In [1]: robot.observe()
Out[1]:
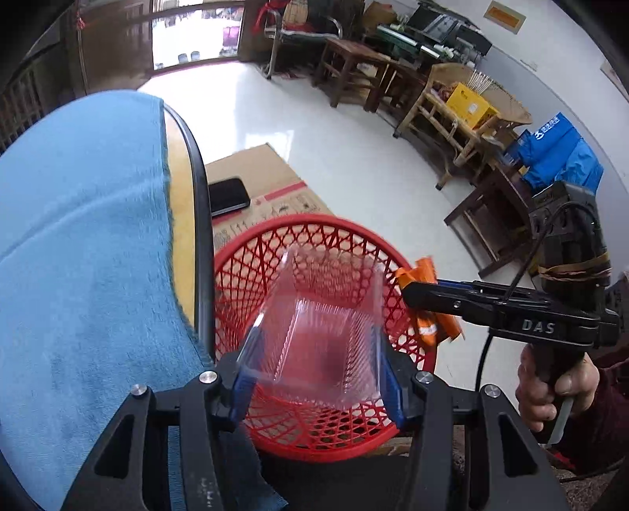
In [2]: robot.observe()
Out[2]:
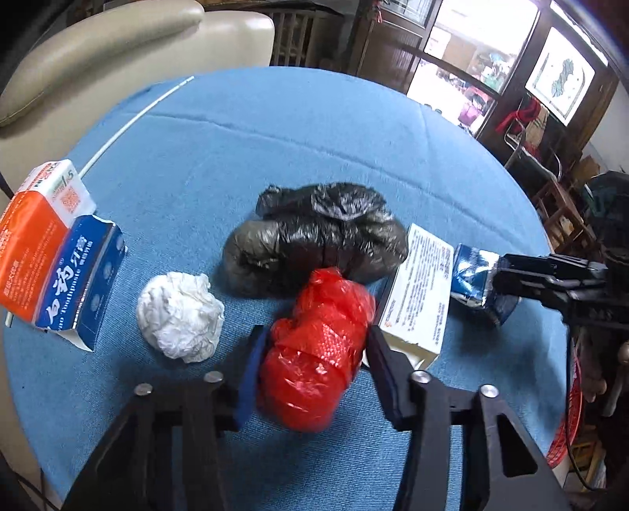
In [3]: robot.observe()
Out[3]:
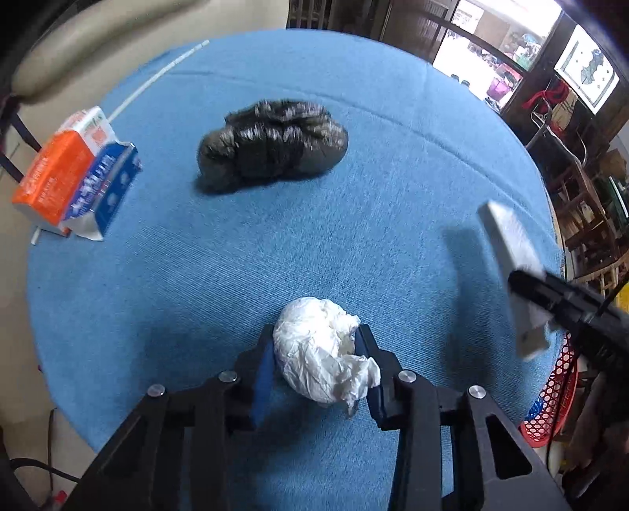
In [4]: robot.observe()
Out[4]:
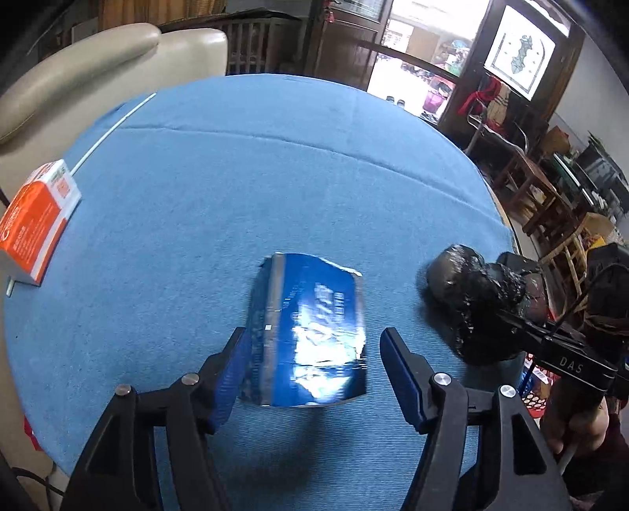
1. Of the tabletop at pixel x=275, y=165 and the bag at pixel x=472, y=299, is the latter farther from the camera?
no
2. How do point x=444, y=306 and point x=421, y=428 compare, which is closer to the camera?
I'd say point x=421, y=428.
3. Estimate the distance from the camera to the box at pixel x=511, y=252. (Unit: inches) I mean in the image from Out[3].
Roughly 5.2 inches from the viewpoint.
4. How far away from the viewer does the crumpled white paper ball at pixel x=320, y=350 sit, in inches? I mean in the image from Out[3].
4.0 inches from the camera.
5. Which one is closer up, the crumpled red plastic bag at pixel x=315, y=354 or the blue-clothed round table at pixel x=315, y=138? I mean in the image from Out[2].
Pretty sure it's the crumpled red plastic bag.
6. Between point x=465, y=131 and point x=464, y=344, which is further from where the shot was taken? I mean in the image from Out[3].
Point x=465, y=131 is the more distant one.
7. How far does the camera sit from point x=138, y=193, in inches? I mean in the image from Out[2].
The depth is 7.1 inches.
